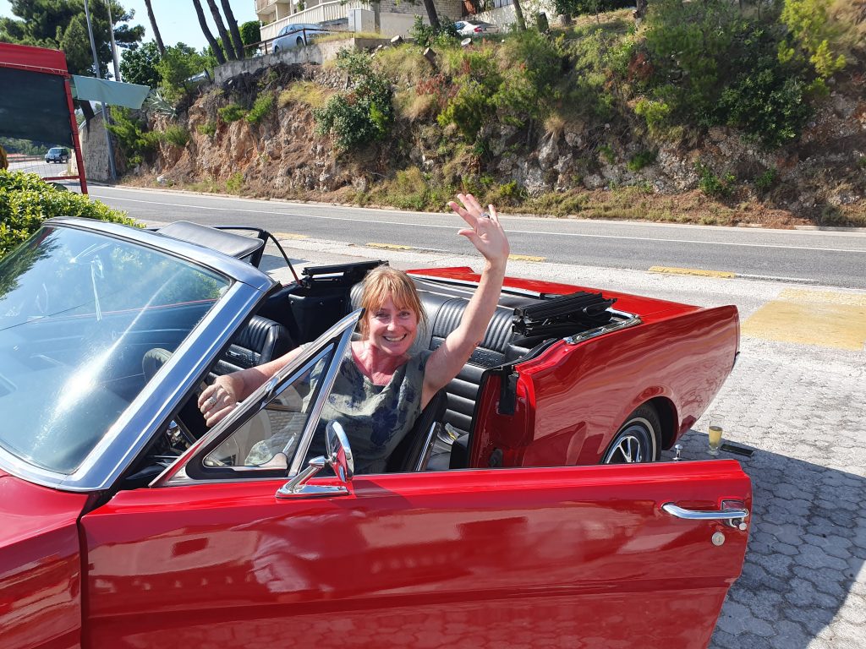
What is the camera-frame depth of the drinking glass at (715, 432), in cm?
422.7
